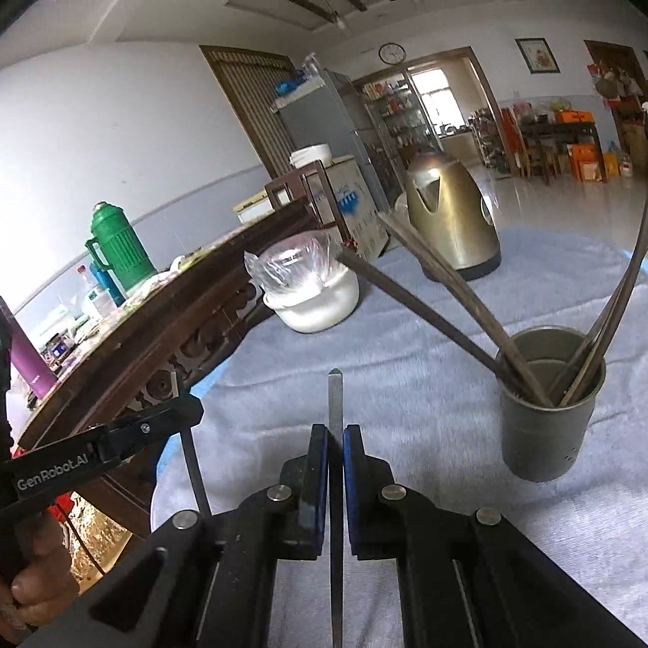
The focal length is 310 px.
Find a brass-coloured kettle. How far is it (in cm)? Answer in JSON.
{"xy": [447, 210], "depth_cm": 41.8}
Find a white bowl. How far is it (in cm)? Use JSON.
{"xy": [333, 304], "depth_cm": 50.8}
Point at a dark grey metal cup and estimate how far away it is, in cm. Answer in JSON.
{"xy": [541, 441], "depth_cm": 16.2}
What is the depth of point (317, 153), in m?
1.95
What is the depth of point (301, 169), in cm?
144.2
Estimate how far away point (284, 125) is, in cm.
239.3
